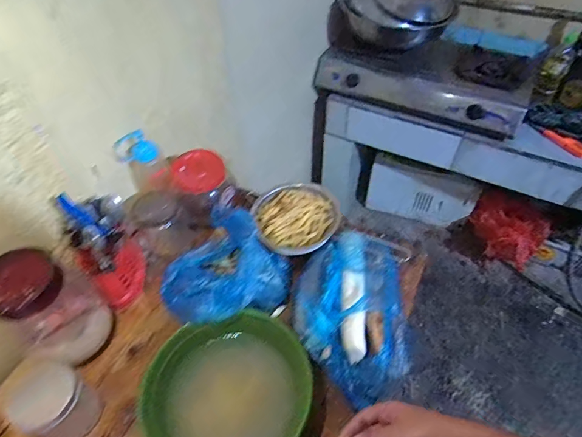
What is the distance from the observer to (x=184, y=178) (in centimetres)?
78.9

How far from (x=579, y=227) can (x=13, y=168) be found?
170.8 centimetres

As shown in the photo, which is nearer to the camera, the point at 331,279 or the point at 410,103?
the point at 331,279

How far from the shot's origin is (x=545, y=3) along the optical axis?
1.376 m

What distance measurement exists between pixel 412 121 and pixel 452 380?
95.7 cm

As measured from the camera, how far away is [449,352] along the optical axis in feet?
4.746

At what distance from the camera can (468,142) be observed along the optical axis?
53.36 inches

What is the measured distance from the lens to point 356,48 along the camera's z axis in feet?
4.580

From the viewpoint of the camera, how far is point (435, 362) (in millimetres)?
1422

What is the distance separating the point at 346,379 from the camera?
0.619 metres

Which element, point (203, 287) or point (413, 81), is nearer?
point (203, 287)

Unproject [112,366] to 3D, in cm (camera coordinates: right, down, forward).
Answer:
(-30.2, 25.2, 66.4)

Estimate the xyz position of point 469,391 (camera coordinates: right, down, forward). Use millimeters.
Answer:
(654, 630, 1395)

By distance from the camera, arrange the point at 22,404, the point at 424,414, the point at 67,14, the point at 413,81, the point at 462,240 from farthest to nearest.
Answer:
the point at 462,240 → the point at 413,81 → the point at 67,14 → the point at 22,404 → the point at 424,414

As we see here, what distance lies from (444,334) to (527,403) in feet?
1.218

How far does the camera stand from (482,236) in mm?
1750

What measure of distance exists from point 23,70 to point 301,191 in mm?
498

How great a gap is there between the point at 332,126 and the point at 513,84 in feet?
2.188

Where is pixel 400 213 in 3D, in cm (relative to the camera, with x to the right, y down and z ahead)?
(54.9, -2.3, 193.5)

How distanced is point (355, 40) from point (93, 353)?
125.9 centimetres

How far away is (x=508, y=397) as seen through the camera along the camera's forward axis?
1393 millimetres

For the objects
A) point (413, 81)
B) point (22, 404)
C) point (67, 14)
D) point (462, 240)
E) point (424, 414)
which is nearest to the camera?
point (424, 414)

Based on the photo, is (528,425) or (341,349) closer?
(341,349)
